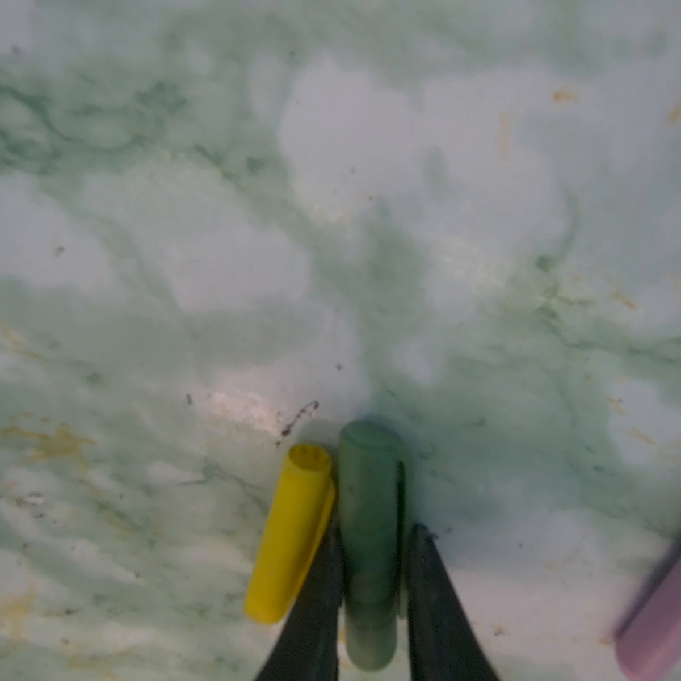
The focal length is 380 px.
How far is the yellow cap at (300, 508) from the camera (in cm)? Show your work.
True span ~ 4.2 cm
Endpoints: (267, 624), (319, 446)
Apparent span = sqrt((319 - 267)**2 + (624 - 446)**2) = 185 px
Distance from the camera = focal length * true span / apparent span = 380 * 4.2 / 185 = 8.6 cm
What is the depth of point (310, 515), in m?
0.085
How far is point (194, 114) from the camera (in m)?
0.072
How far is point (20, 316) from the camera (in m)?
0.085
